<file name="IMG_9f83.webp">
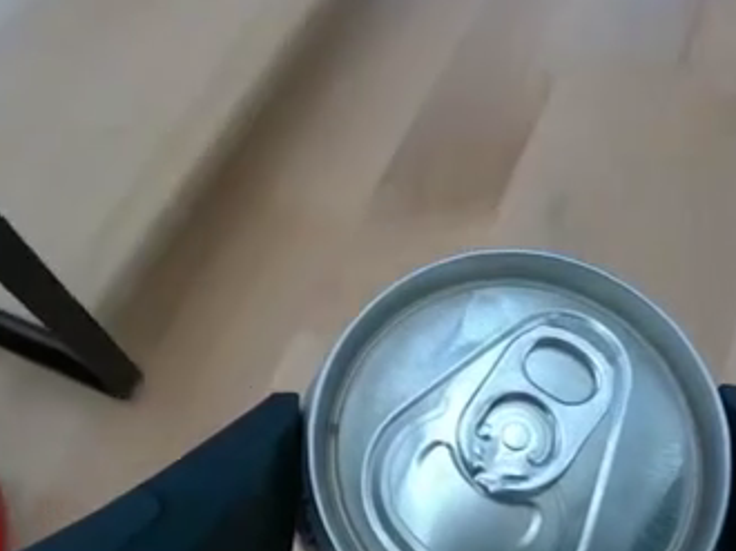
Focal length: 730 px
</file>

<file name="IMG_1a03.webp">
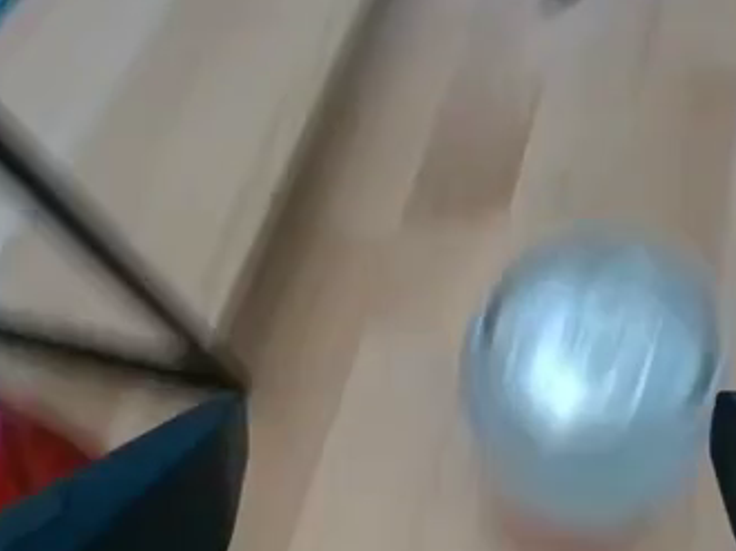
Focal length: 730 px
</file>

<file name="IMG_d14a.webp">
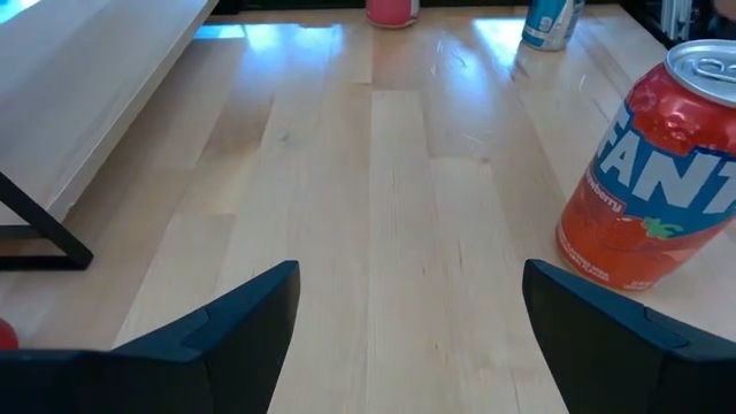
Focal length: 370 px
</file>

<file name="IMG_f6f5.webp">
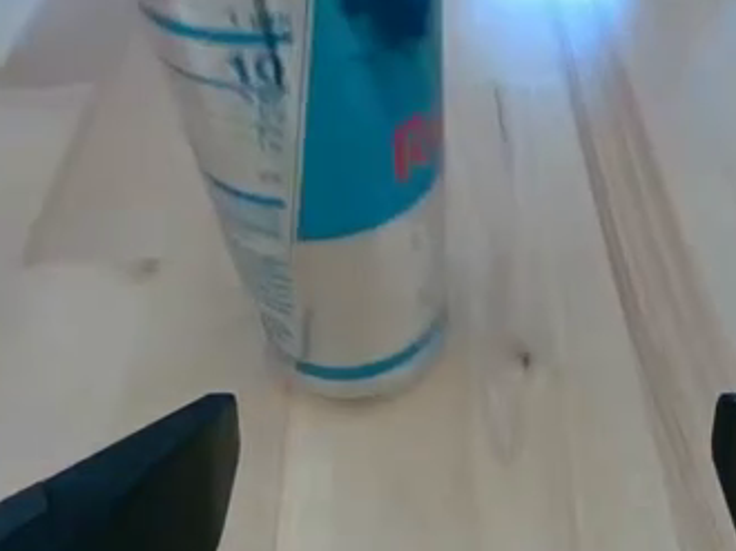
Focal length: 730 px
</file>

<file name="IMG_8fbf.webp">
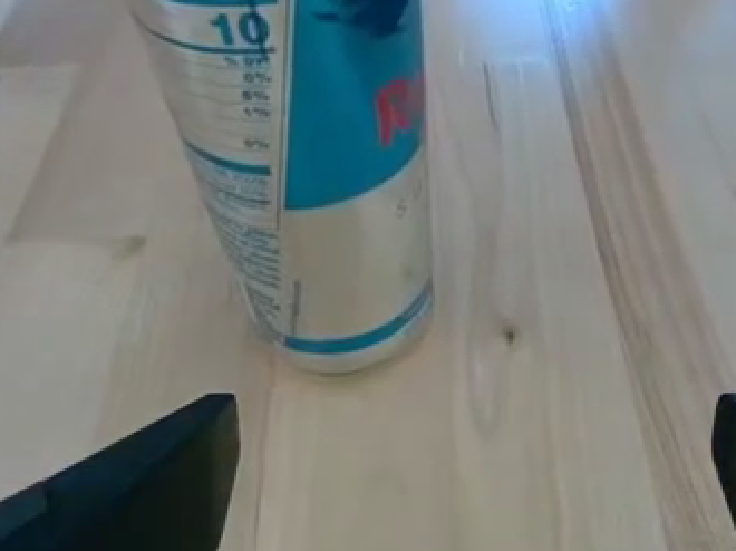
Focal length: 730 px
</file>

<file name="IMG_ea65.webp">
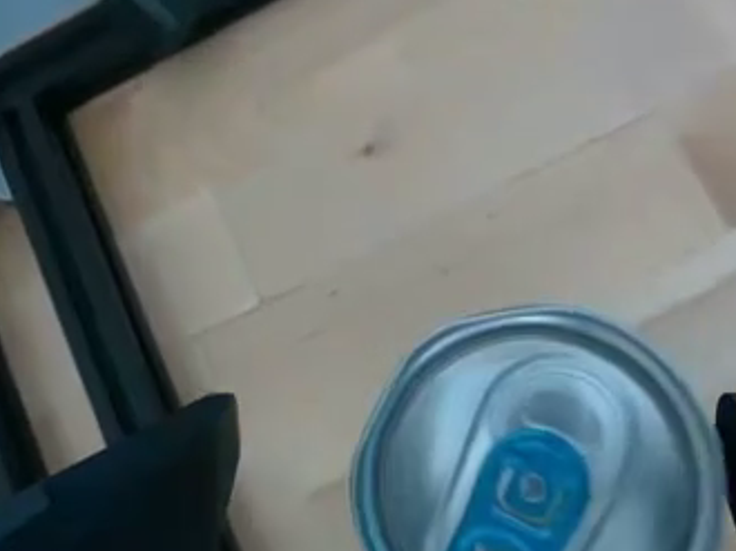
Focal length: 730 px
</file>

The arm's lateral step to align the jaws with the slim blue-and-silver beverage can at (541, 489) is 0.01 m to the right.
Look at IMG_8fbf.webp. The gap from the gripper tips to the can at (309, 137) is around 0.06 m.
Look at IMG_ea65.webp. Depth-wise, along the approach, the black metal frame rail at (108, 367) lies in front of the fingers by 0.12 m.
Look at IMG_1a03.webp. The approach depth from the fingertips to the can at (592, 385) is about 0.05 m.
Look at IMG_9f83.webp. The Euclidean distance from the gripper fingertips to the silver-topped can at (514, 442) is 0.02 m.
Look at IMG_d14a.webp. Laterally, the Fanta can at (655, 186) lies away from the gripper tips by 0.11 m to the right.
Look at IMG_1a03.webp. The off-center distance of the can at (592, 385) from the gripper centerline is 0.03 m to the right.
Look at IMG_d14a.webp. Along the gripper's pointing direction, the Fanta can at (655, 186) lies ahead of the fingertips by 0.06 m.
